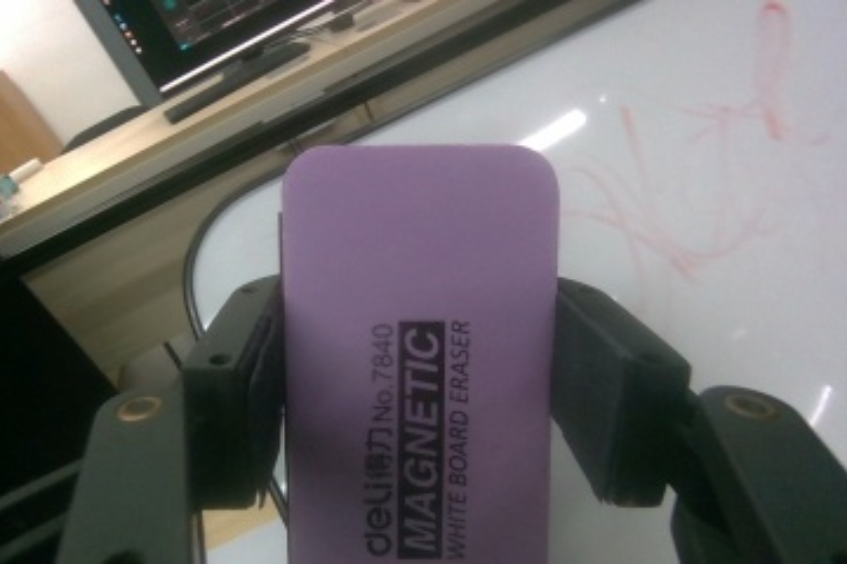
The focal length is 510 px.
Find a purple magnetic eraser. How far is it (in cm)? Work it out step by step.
Location: (422, 224)
Endpoints: (288, 354), (549, 354)
Span in pixels = 549 - 288 = 261 px
Real span ≈ 4.4 cm
Depth = focal length · real span / span in pixels = 510 · 4.4 / 261 = 8.6 cm
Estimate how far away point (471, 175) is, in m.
0.09
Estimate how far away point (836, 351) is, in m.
0.15
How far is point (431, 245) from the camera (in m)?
0.09
